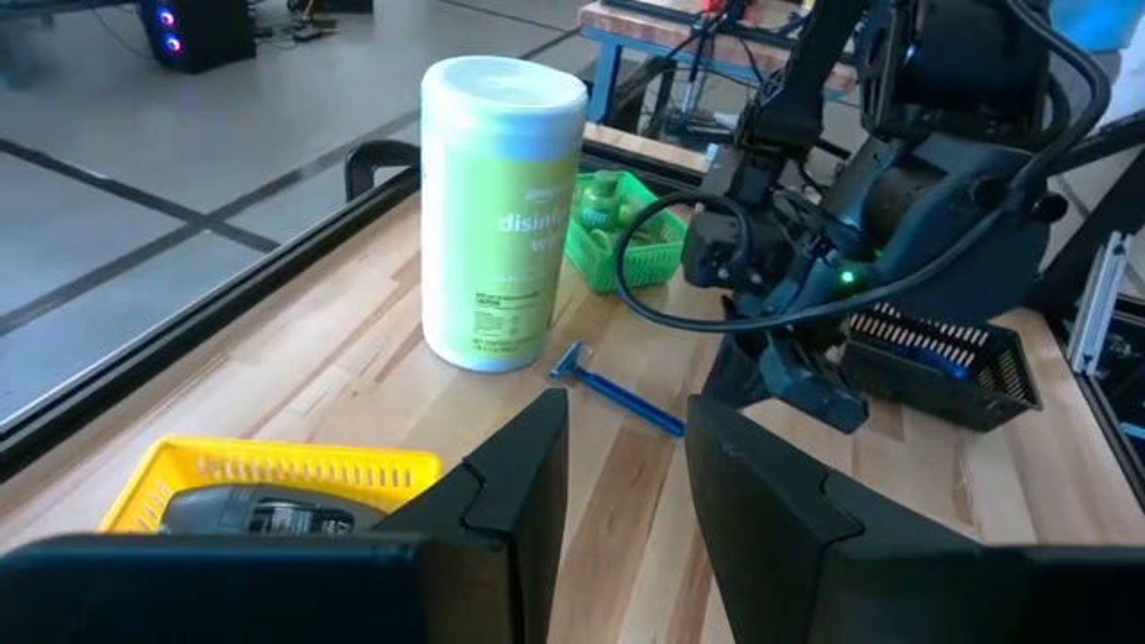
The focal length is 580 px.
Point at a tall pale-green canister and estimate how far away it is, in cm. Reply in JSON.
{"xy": [503, 104], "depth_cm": 33.7}
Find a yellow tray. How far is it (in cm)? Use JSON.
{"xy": [380, 476], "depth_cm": 33.1}
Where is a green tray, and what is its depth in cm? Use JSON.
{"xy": [653, 258], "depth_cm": 56.5}
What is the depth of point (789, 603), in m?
0.066
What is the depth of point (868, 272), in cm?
27.6
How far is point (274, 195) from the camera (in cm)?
227.6
